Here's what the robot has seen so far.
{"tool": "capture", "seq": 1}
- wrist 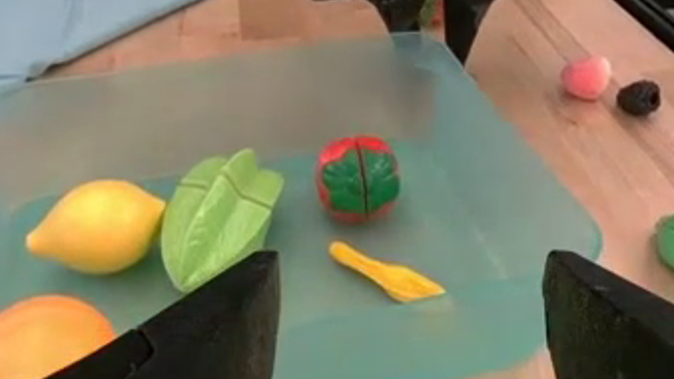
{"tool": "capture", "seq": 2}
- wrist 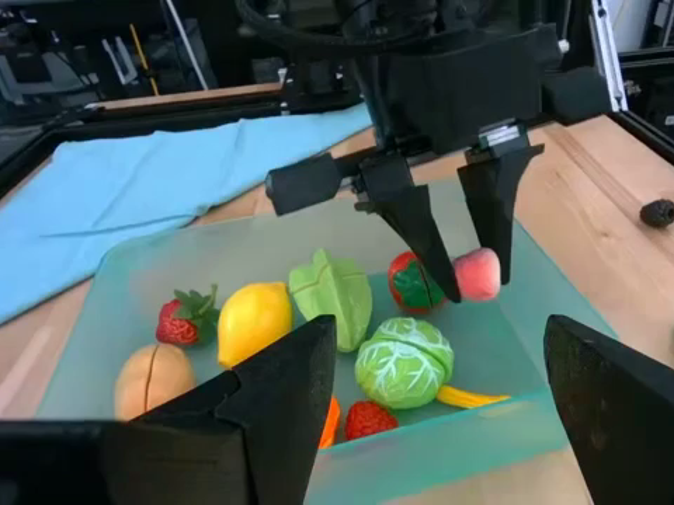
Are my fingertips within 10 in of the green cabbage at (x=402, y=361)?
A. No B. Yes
B
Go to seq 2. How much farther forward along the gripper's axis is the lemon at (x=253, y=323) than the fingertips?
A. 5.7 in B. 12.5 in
A
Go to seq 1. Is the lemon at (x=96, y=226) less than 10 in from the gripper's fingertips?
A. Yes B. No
A
